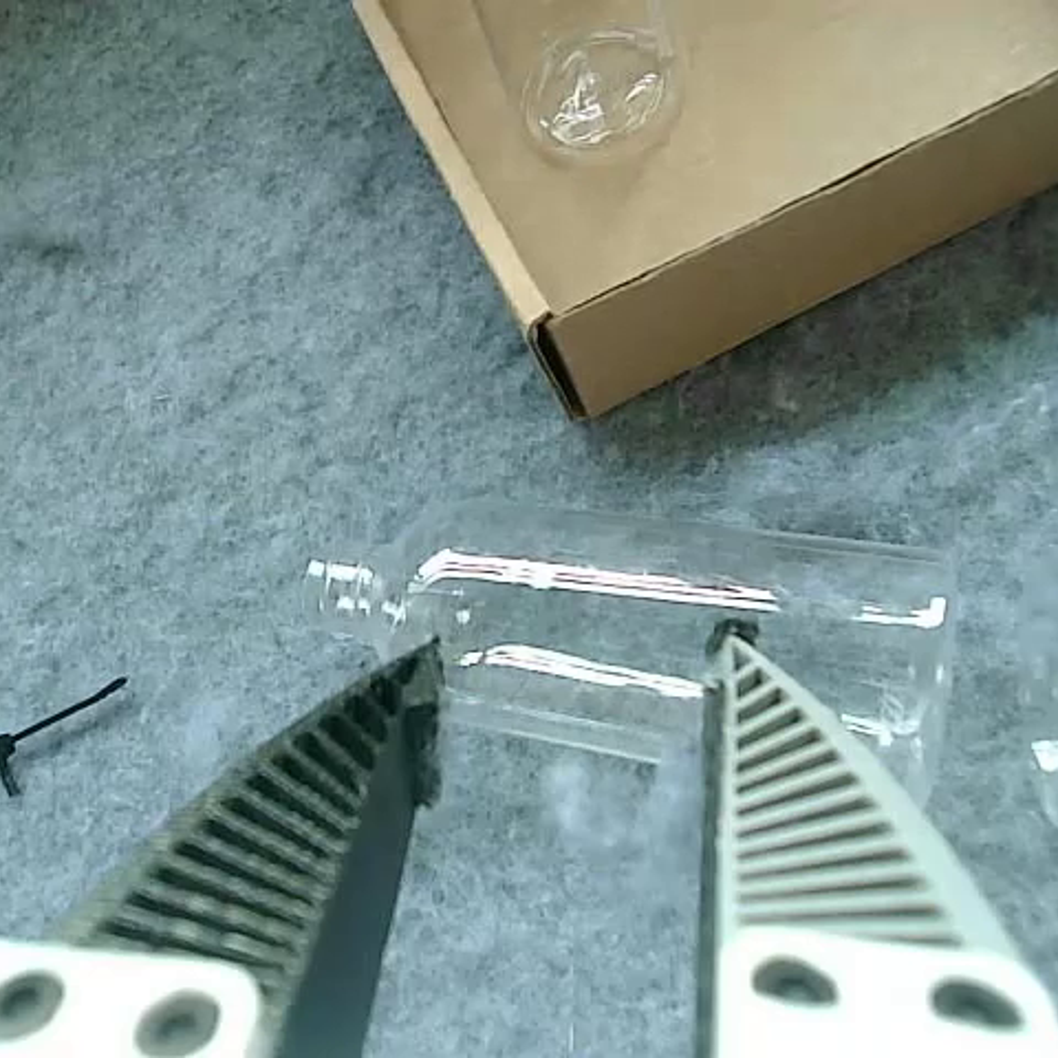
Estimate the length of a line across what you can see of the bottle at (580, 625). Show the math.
Actual size ≈ 12.8 cm
Edge pixels: (305, 586), (947, 679)
Apparent size = √((947 - 305)² + (679 - 586)²) = 649 px
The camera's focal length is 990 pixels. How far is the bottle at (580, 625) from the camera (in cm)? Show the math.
Depth = focal length × actual size / apparent size = 990 × 12.8 / 649 = 19.5 cm
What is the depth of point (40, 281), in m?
0.274
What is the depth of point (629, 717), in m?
0.189
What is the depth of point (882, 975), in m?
0.072
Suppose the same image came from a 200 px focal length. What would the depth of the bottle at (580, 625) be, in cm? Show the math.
Depth = focal length × actual size / apparent size = 200 × 12.8 / 649 = 3.9 cm
